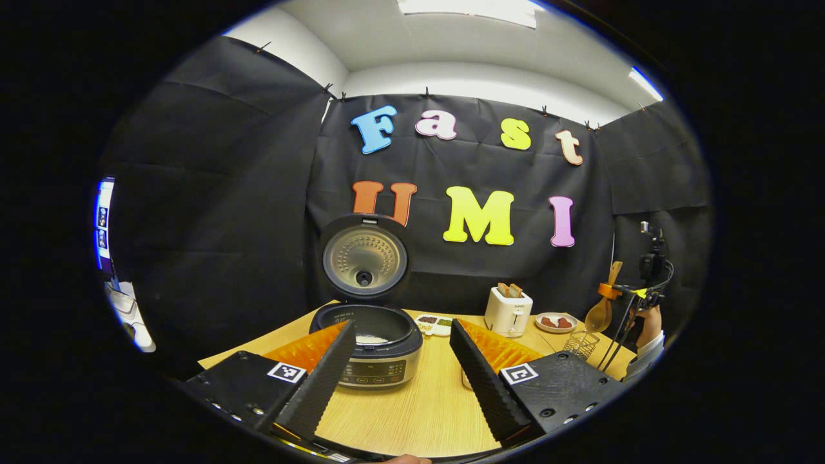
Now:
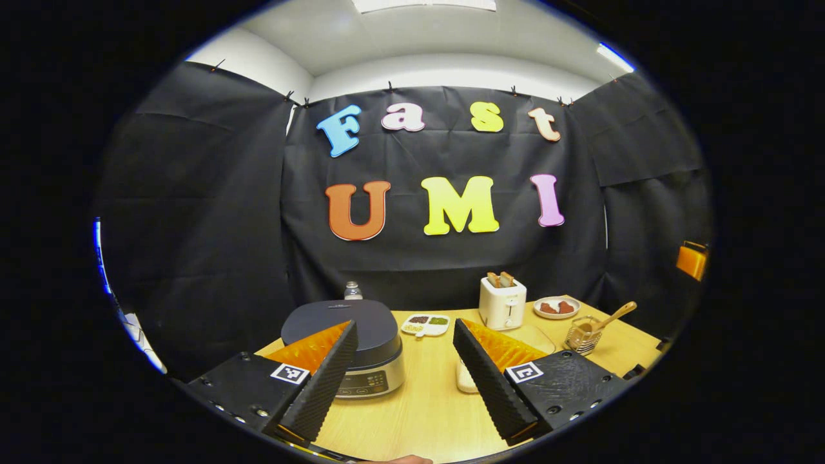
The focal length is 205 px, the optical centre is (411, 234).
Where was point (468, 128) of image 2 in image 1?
[497, 143]
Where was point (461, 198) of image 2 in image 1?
[482, 209]
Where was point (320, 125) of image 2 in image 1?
[354, 120]
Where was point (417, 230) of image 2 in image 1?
[437, 235]
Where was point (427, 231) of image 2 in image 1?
[446, 236]
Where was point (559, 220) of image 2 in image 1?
[570, 242]
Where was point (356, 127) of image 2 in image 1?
[389, 128]
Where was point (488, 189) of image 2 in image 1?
[508, 204]
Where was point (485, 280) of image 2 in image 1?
[494, 289]
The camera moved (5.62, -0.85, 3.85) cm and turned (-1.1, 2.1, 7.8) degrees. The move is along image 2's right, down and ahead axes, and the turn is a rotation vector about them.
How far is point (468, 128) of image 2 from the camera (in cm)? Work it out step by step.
In image 1: (497, 143)
Lens distortion: too large to triangulate
Depth: about 87.2 cm
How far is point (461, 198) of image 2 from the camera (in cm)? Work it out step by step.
In image 1: (482, 209)
Lens distortion: small
With the camera's turn undone = (482, 209) rotated by (1.1, -2.1, -7.8) degrees = (470, 196)
Parallax in x = 470 - 461 = 9 px, too small to triangulate
Depth: about 88.5 cm
